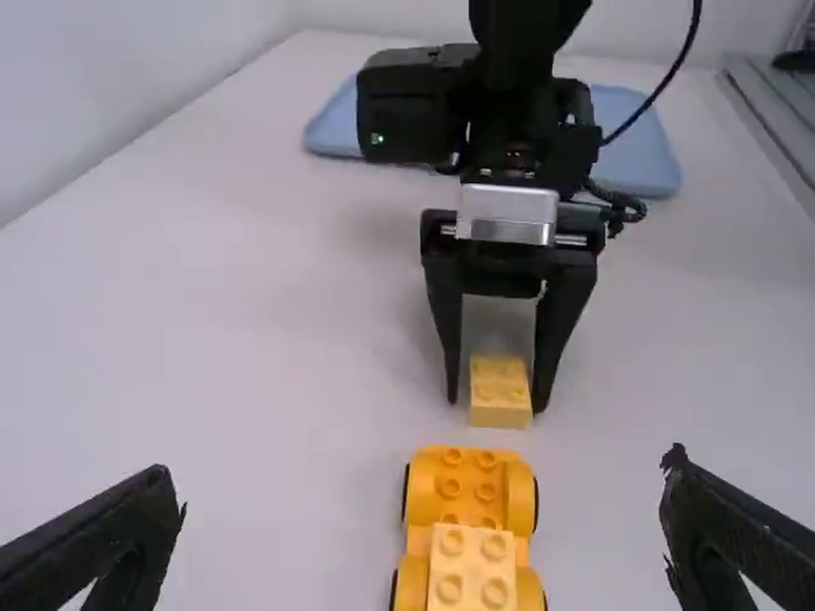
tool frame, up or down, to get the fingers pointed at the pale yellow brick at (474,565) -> Down.
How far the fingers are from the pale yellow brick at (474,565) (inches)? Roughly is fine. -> Approximately 4 inches.
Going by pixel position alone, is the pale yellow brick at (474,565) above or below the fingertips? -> Below.
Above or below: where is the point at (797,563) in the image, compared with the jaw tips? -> Below.
